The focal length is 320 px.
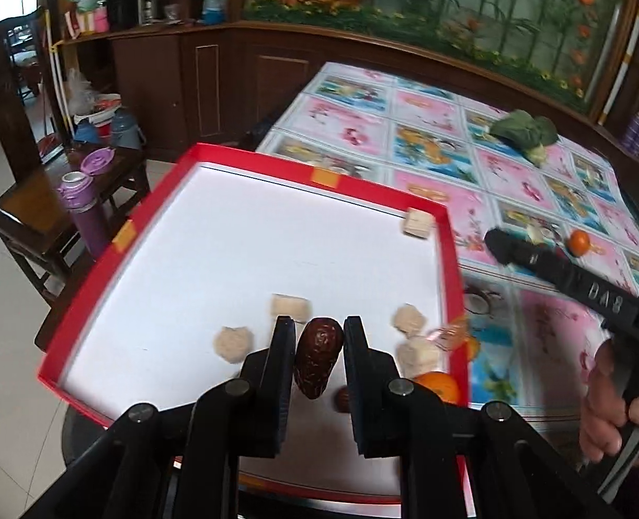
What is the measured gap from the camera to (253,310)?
8.80 inches

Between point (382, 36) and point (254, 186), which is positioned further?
point (382, 36)

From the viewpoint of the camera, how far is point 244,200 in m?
0.294

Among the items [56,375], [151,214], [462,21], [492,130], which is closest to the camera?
[56,375]

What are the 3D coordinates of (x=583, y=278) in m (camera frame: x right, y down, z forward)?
(0.132, 0.012, 0.121)

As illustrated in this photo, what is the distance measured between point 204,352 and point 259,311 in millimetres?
49

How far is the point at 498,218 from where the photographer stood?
357mm

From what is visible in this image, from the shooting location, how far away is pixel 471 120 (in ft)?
1.809

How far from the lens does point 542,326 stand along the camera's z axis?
25.7cm

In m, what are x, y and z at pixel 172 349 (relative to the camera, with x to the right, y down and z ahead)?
(-0.096, 0.060, 0.192)

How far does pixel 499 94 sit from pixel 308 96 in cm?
114.2

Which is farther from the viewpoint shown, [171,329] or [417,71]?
[417,71]

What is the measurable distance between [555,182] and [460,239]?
34.0 cm

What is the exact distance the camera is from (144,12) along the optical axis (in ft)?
3.559

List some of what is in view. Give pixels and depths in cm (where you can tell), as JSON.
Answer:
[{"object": "loose date", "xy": [342, 400]}, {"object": "green vegetable", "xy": [526, 130], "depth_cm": 47.3}, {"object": "red-rimmed white tray", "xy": [270, 162], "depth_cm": 30.4}, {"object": "dark red date", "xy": [317, 356], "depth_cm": 11.5}, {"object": "fruit-print cloth", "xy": [427, 138], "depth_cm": 46.7}, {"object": "purple bottle", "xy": [84, 211], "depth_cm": 42.2}]

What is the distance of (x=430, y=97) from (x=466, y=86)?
0.813 m

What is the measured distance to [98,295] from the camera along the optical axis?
19.0 cm

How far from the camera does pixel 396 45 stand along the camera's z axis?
1088mm
